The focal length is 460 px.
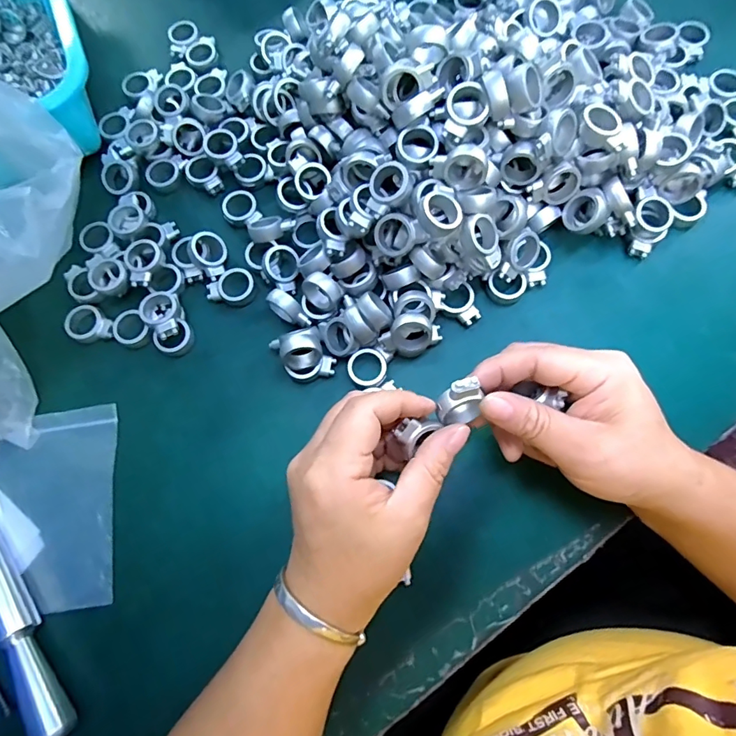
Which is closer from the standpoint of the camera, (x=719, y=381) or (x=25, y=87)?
(x=719, y=381)

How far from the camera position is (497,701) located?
0.268 metres

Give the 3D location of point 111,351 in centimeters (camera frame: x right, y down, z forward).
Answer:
(-18.0, -1.1, 32.6)

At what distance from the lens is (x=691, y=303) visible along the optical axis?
1.055 feet

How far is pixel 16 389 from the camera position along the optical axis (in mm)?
303

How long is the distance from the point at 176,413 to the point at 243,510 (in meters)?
0.080

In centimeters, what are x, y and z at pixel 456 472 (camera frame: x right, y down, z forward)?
(5.5, 6.5, 29.0)

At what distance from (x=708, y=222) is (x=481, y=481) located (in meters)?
0.252

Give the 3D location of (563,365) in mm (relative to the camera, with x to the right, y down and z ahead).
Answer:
(97, -1, 231)

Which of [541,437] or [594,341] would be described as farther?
[594,341]

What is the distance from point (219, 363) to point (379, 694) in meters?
0.227

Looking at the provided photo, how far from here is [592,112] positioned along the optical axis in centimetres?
29.0

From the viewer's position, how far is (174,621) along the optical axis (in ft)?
0.903

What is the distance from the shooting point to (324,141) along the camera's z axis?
323mm

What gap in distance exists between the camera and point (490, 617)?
0.269 metres

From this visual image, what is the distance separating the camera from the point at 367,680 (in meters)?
0.265

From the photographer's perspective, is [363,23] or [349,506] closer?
[349,506]

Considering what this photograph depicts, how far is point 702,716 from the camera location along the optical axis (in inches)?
7.59

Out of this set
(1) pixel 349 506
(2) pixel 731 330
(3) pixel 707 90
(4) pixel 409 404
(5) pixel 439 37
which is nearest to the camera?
(1) pixel 349 506

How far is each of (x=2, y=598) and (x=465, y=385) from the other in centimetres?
29.4

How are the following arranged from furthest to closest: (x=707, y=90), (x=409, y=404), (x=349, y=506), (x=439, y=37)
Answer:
(x=707, y=90) > (x=439, y=37) > (x=409, y=404) > (x=349, y=506)

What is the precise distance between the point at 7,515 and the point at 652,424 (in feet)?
1.263

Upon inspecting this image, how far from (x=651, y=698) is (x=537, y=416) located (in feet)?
0.442
